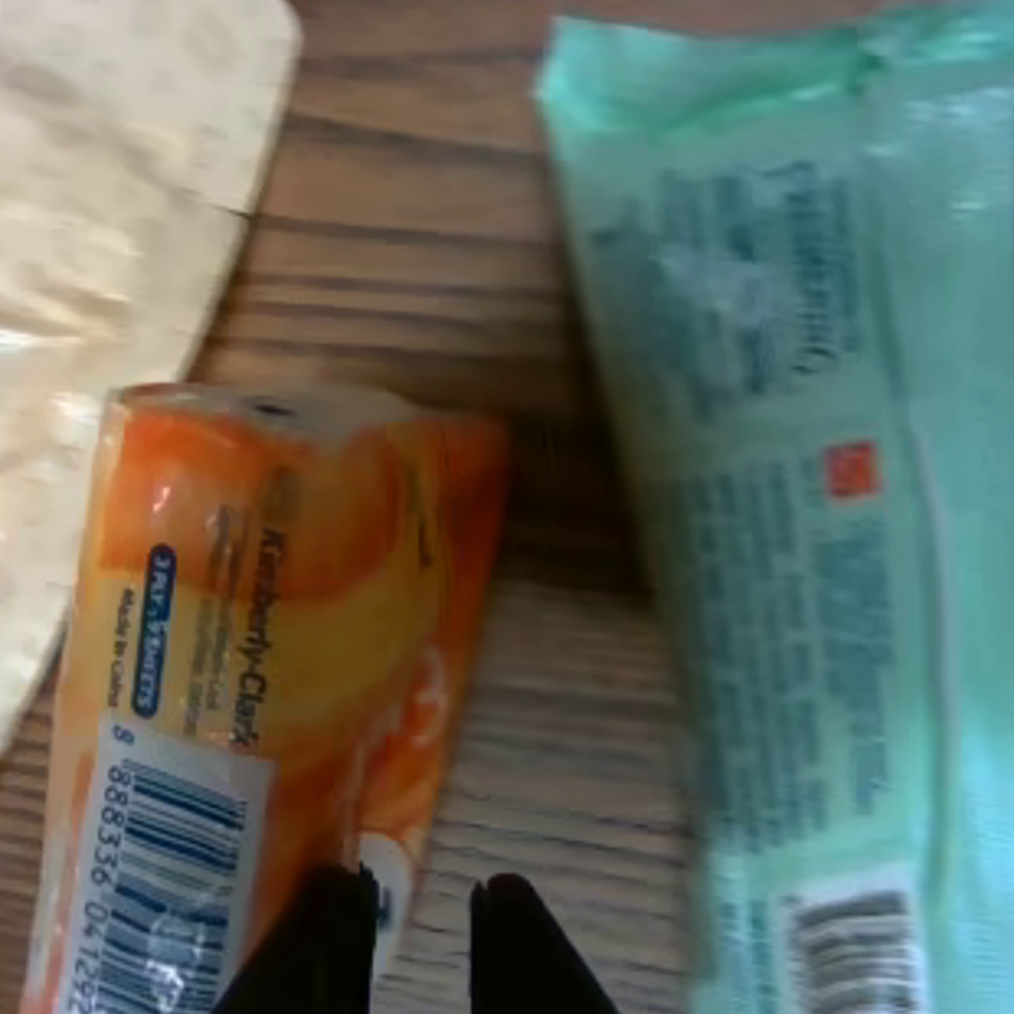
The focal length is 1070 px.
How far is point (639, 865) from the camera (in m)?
0.14
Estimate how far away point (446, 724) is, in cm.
13.3
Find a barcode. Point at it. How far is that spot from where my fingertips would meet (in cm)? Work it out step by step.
Where the fingertips would meet: at (426, 925), depth ≈ 9.5 cm
Barcode: at (855, 953), depth ≈ 11.4 cm
Ahead = object depth - fingertip depth = 11.4 - 9.5 = 1.9 cm
Right of the fingertips ≈ 4.6 cm
Down from the fingertips ≈ 1.0 cm
Total distance = √(ahead² + right² + down²) = √(1.9² + 4.6² + 1.0²) = 5.1 cm
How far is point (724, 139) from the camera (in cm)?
9.9
